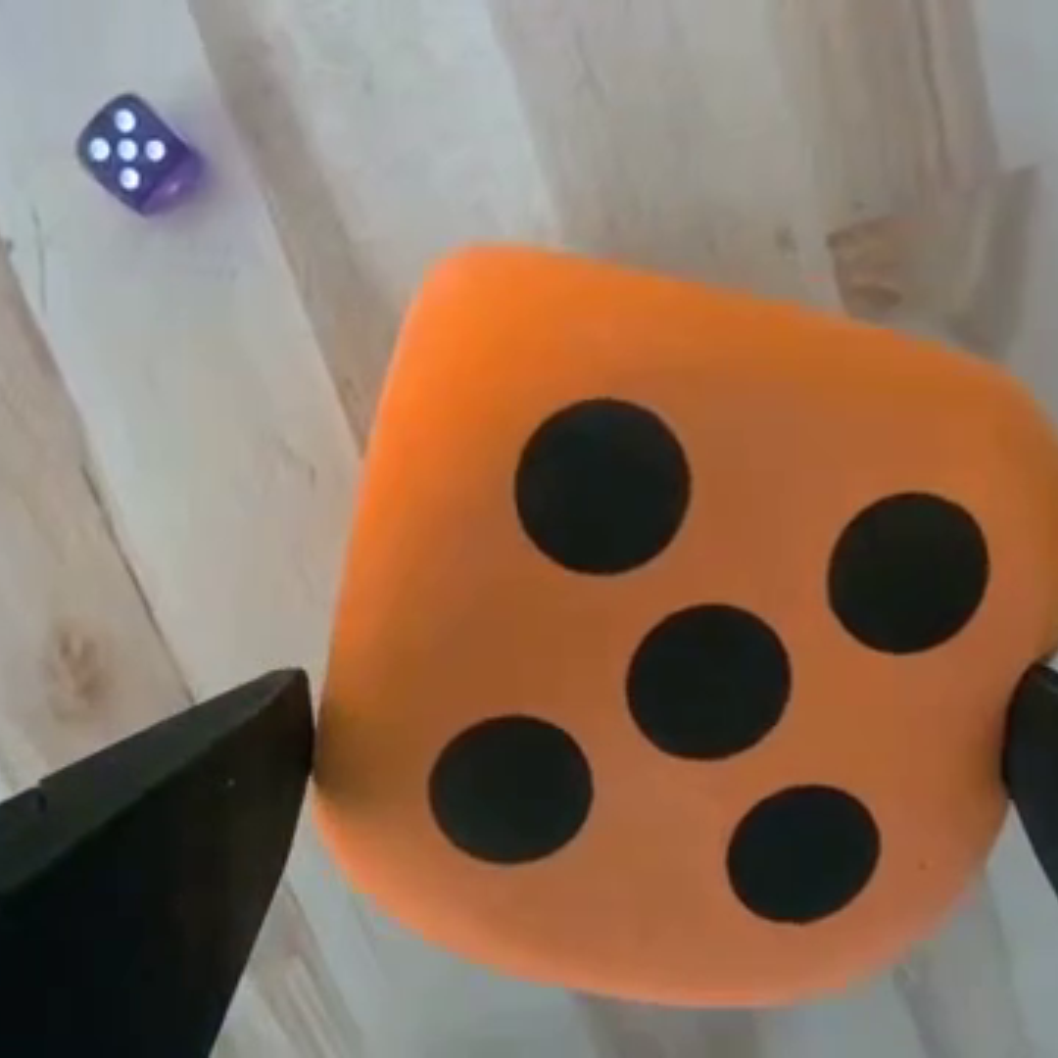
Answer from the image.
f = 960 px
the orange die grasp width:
6.7 cm
